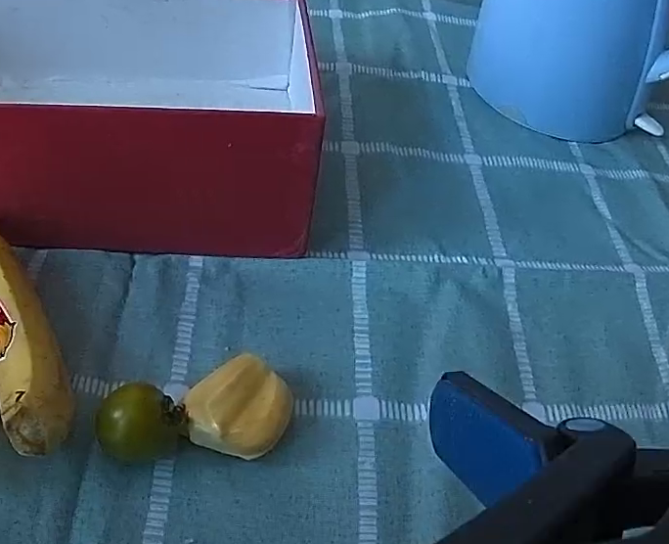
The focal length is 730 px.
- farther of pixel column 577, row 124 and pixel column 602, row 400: pixel column 577, row 124
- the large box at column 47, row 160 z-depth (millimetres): 346
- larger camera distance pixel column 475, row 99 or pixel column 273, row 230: pixel column 475, row 99
